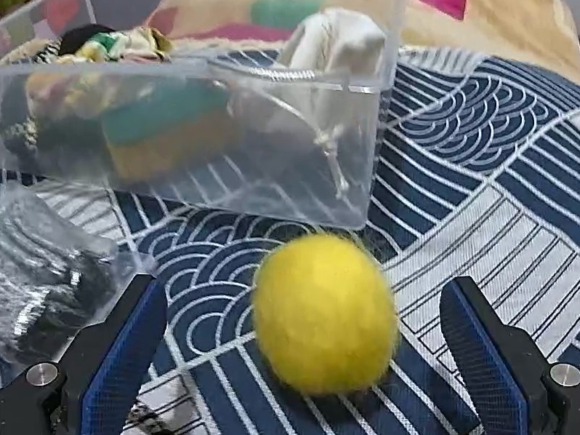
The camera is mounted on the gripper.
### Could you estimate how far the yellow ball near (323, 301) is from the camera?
Depth: 11.4 centimeters.

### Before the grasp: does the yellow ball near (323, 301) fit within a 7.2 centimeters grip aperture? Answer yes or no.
Yes

